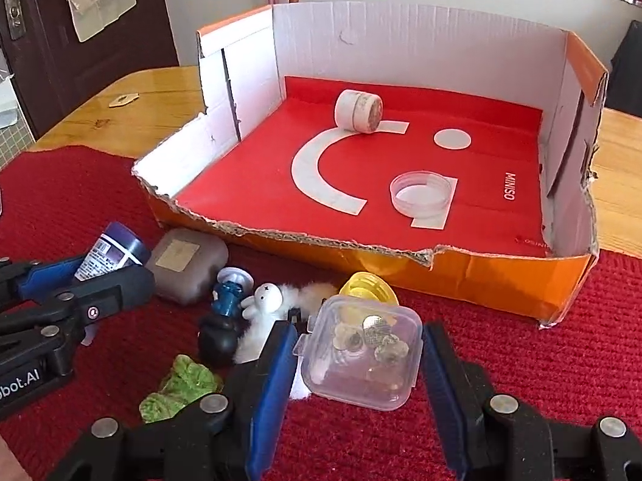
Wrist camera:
Compared with 2 cm, is the tape roll narrower? Format: JSON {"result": false}
Keeping the tape roll where it is, which way must the open orange cardboard box at [481, 274] be moved to reach it, right or left? Format: JSON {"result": "left"}
To reach the open orange cardboard box at [481, 274], does the grey-brown case at [185, 265] need to go left or right, judging by the image? Format: JSON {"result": "right"}
To bring the grey-brown case at [185, 265] over to the tape roll, does the robot need to move it down or up in the image? Format: JSON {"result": "up"}
To drag the tape roll across to the open orange cardboard box at [481, 274], does it go up or down in the image? Format: JSON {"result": "down"}
With the open orange cardboard box at [481, 274] as the destination, does the tape roll travel closer to the camera or farther from the camera? Format: JSON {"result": "closer"}
